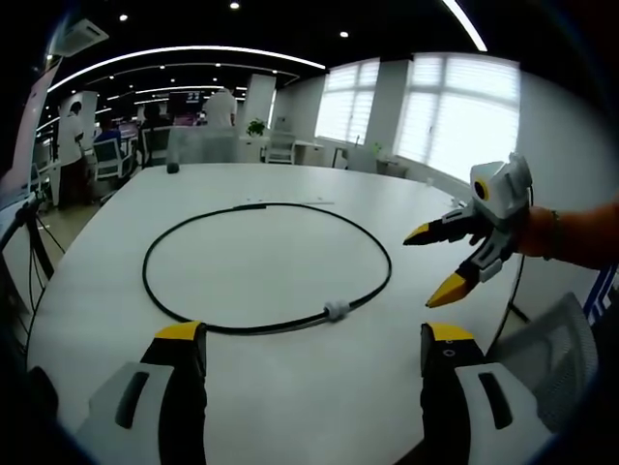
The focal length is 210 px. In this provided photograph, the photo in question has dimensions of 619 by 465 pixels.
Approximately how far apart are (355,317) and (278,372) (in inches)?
4.97

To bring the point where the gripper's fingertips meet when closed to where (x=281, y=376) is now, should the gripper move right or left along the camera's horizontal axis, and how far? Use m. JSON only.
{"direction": "left", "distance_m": 0.034}

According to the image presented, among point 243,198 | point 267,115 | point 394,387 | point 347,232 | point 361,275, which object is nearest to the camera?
point 394,387

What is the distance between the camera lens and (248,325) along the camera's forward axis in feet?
0.689

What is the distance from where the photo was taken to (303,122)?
16.868 feet

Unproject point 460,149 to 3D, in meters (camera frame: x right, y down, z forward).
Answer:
(1.833, -1.045, 1.890)

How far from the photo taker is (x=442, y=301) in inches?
6.93

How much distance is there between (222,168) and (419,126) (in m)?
2.771

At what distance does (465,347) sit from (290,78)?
7309 mm

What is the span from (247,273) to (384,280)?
22.6 cm

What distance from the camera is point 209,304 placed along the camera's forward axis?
220 mm

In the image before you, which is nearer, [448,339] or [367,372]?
[448,339]

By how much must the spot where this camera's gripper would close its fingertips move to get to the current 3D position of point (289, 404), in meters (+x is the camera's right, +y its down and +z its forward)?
(-0.025, 0.095, 0.021)

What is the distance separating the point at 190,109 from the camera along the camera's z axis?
7.761 ft

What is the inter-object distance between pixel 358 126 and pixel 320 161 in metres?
1.016

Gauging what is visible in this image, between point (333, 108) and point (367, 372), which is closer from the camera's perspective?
point (367, 372)

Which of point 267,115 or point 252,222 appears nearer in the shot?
point 252,222

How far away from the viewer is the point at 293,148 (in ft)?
10.605

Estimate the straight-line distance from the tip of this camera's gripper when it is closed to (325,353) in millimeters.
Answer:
107

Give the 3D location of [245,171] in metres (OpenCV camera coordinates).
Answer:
(-0.299, -0.273, 0.839)

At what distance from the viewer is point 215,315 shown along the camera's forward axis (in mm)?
210

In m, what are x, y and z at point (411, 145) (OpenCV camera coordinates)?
(1.445, -1.293, 2.556)

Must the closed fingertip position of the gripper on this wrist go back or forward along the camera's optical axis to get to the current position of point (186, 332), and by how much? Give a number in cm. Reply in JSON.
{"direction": "back", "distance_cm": 3.4}

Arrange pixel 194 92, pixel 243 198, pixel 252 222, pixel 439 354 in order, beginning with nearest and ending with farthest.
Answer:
pixel 439 354 → pixel 252 222 → pixel 243 198 → pixel 194 92

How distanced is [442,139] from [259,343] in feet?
9.619

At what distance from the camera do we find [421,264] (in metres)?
0.397

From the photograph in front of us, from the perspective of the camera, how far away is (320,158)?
363.6cm
